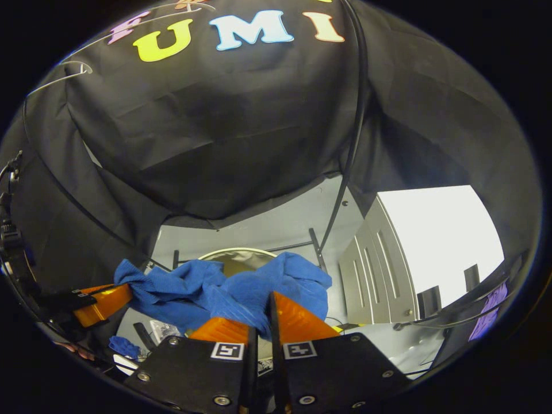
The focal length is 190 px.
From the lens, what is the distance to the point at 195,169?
93.3 cm

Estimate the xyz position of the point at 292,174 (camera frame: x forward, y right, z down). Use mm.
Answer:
(1179, 109, -240)

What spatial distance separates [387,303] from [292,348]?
456 mm

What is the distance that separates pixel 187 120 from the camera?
28.45 inches

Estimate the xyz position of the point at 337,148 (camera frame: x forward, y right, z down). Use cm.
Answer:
(110.9, 40.7, -43.8)

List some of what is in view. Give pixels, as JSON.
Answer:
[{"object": "hamper", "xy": [238, 253]}, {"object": "garment", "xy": [238, 290]}]

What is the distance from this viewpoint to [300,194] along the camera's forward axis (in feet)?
4.29

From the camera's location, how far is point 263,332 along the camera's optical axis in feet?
0.30

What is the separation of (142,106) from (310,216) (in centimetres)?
122.3

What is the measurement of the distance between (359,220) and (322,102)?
0.85m

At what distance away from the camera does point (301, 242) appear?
3.523ft

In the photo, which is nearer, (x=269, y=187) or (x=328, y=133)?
(x=328, y=133)

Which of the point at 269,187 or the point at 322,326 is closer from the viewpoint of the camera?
the point at 322,326

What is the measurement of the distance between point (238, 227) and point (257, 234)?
0.15 meters

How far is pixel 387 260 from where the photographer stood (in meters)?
0.39

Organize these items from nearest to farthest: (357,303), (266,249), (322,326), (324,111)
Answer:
(322,326)
(357,303)
(324,111)
(266,249)

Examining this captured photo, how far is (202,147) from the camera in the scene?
0.85 meters

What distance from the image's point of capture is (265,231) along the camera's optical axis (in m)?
1.16
